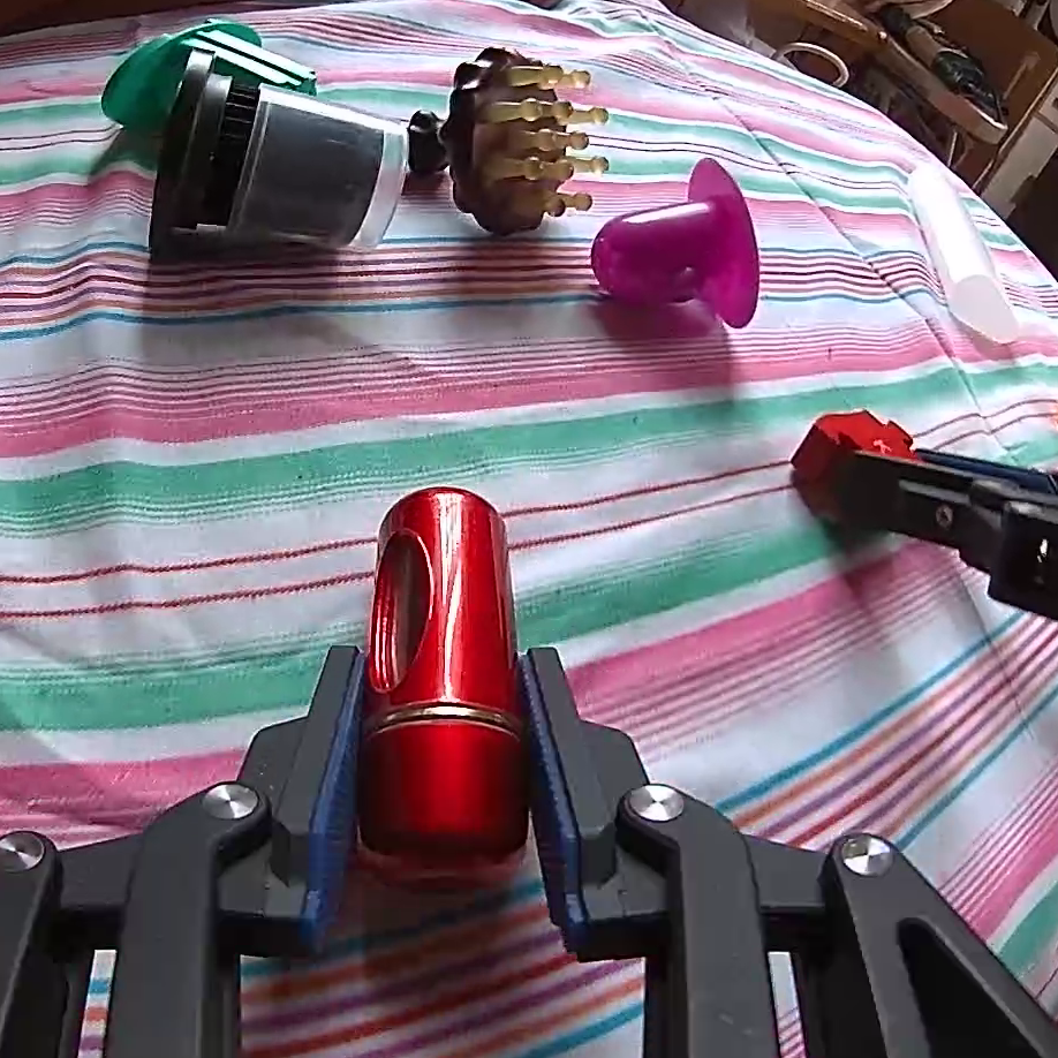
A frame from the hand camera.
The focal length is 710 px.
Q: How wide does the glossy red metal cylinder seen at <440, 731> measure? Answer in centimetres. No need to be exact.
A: about 2 cm
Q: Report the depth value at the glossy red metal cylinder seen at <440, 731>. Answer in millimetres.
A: about 97 mm
